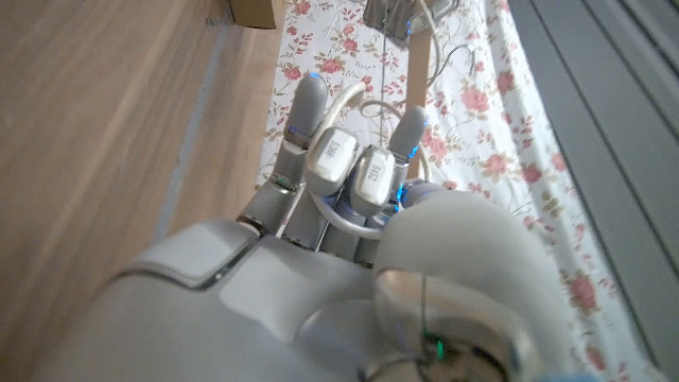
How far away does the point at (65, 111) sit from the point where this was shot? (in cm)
approx. 15.0 centimeters
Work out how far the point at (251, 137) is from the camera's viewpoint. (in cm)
approx. 54.9 centimeters
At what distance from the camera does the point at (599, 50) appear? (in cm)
approx. 117.9 centimeters
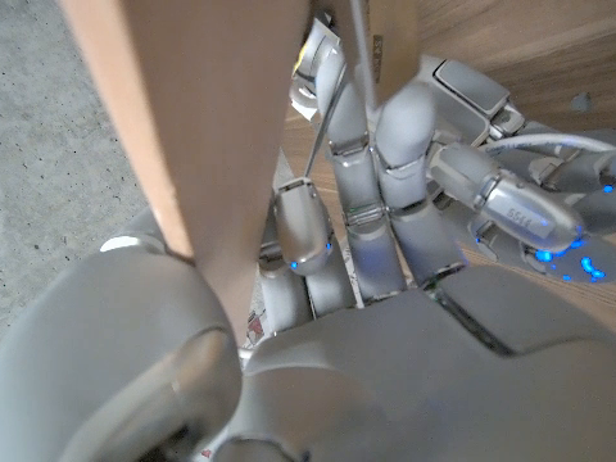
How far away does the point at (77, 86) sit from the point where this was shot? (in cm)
approx. 57.7 centimeters
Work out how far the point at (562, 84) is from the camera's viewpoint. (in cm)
approx. 24.6 centimeters
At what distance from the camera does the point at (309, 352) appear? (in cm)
approx. 7.3 centimeters
